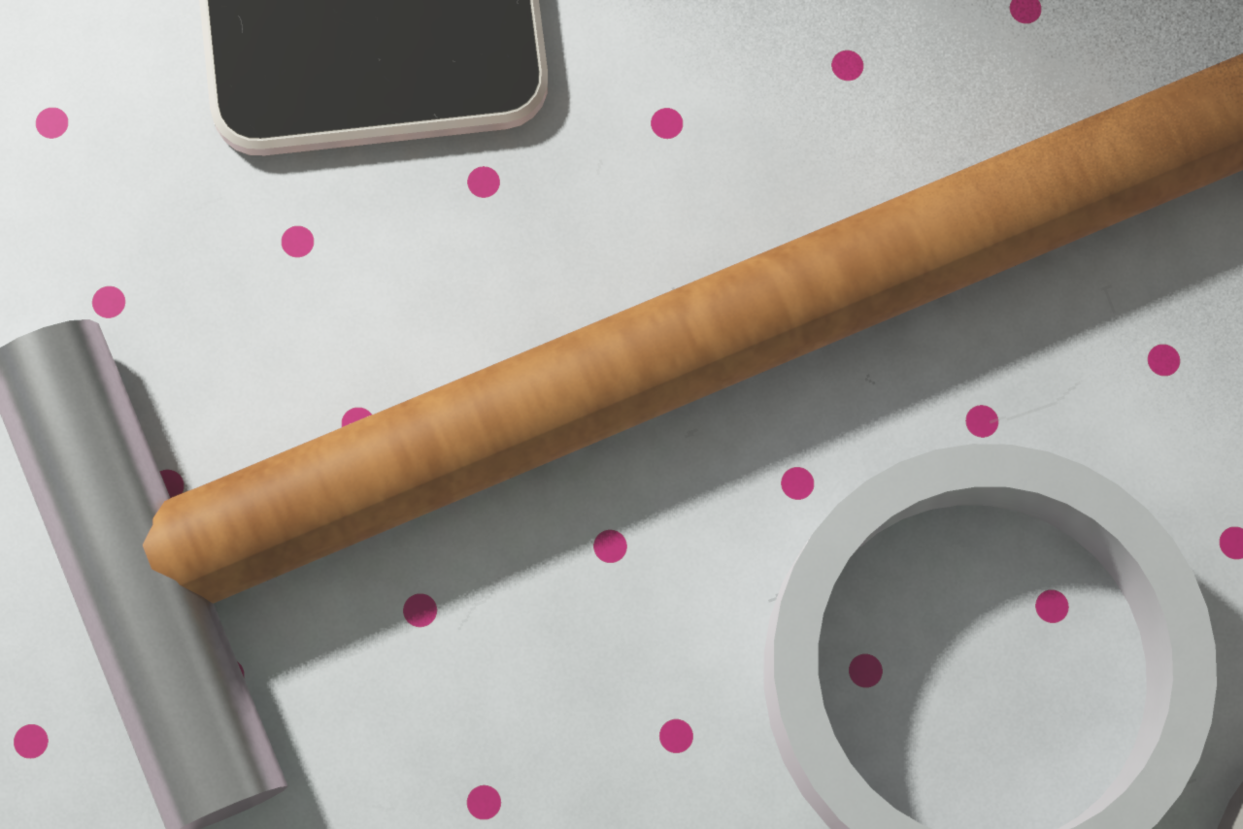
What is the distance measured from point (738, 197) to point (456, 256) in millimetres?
66

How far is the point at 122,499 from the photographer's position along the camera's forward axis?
1.815ft

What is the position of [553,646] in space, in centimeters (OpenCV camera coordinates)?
(-1.5, 5.1, 57.6)

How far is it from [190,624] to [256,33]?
138 mm

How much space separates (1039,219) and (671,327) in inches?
3.36

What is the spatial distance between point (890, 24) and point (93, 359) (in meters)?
0.199

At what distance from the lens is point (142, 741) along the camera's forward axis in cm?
54.7

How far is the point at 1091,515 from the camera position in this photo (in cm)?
56.2

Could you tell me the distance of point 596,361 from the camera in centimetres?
56.3

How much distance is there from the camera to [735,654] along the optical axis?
57.7cm

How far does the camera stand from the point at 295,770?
568 mm

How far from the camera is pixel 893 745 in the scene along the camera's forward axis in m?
0.574

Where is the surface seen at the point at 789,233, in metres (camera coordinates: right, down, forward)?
(0.039, -0.041, 0.597)

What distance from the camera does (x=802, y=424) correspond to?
0.588 meters

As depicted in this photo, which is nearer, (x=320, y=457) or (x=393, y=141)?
(x=320, y=457)

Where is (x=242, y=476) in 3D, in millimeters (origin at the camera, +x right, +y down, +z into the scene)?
(-81, 13, 559)

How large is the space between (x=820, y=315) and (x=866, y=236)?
2.1 centimetres

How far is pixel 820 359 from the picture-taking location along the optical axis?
591 millimetres

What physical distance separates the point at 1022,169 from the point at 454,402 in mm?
135
